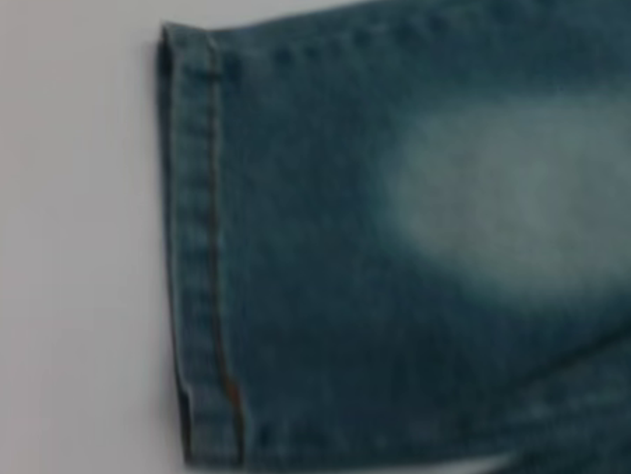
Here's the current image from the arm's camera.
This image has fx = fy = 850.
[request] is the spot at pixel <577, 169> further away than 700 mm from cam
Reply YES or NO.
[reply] NO
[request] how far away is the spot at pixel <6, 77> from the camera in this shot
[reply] About 350 mm
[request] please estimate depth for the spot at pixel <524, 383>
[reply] About 284 mm
